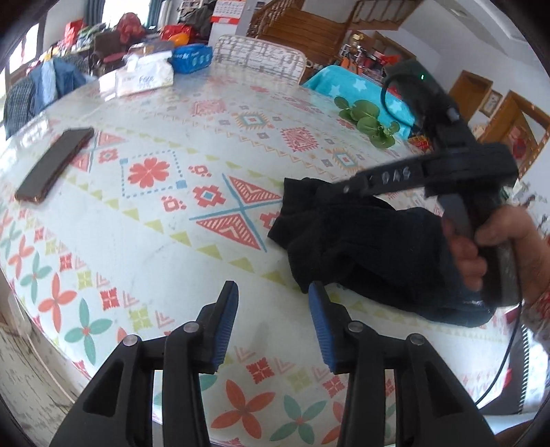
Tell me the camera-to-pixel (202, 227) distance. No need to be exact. Approximately 19 cm.
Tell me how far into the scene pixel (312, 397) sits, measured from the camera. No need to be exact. The camera is 13 cm from pixel (312, 397).
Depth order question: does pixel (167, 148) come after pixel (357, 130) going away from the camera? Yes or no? No.
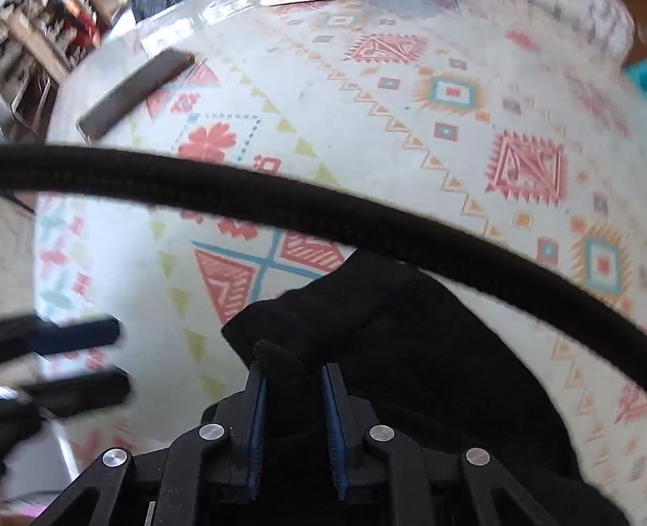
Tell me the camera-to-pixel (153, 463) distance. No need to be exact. Approximately 6 cm.
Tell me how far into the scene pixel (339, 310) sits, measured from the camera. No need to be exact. The camera is 15 cm from pixel (339, 310).
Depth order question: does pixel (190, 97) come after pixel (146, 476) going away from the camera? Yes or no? Yes.
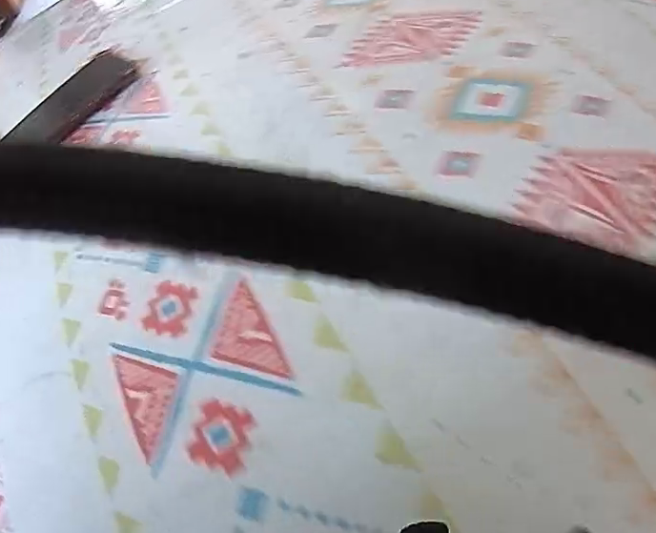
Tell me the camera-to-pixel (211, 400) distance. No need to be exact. Approximately 25 cm.
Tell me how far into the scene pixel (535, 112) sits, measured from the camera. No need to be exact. The camera is 30 cm from pixel (535, 112).
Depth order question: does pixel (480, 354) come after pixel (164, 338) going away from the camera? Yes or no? No.
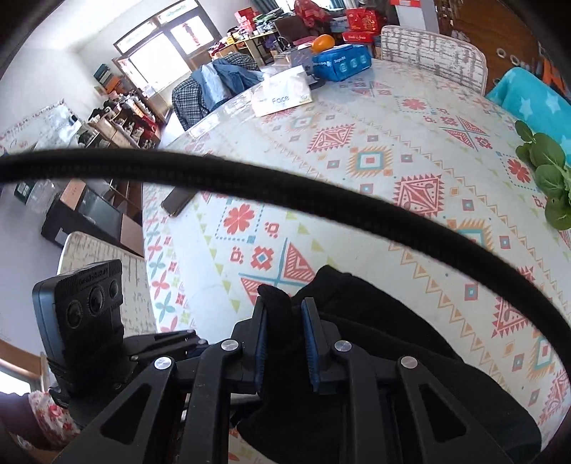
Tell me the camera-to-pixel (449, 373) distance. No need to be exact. Approximately 12 cm.
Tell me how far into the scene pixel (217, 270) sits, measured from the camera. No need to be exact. The camera is 29 cm from pixel (217, 270).
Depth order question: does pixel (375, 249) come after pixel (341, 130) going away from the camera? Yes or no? No.
